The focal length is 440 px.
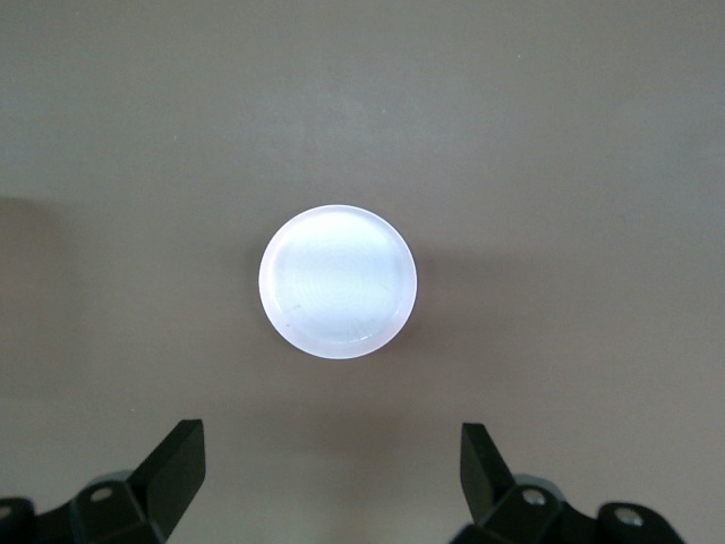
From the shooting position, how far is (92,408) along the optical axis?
0.567m

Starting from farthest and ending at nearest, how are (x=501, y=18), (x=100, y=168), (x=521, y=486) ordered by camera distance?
1. (x=100, y=168)
2. (x=501, y=18)
3. (x=521, y=486)

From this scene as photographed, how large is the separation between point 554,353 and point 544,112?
11.36 inches

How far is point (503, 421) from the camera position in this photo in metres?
0.565

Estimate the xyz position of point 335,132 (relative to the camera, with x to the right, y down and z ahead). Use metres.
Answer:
(-0.033, -0.161, 0.498)

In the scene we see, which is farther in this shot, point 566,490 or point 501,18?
point 566,490

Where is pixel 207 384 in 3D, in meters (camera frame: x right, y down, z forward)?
(-0.202, 0.142, 0.560)

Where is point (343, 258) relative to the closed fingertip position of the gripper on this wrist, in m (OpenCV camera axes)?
(-0.015, -0.077, 0.360)

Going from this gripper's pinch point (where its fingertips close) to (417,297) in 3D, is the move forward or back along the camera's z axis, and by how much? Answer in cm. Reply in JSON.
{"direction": "forward", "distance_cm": 37.1}

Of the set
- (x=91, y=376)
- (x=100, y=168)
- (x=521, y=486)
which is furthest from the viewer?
(x=91, y=376)

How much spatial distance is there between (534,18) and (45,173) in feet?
1.911

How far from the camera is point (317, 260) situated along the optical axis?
524 mm

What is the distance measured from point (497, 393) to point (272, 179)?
1.262 ft

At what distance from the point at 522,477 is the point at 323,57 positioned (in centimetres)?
58.3

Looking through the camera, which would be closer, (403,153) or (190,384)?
(403,153)

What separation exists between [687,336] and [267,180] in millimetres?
547

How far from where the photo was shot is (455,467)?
1.888 feet

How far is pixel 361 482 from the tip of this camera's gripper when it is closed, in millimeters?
474

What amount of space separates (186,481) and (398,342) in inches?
16.64

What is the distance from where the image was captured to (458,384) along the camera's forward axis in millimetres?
556

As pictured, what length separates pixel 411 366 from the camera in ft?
1.812

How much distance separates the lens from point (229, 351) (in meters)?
0.551

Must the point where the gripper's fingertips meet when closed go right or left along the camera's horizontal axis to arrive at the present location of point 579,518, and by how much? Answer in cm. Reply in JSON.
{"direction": "right", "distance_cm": 6.2}

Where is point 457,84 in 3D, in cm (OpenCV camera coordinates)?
(10.2, -21.1, 48.7)

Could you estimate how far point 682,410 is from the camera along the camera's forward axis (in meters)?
0.559

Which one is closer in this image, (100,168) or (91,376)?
(100,168)

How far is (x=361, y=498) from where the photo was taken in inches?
23.15
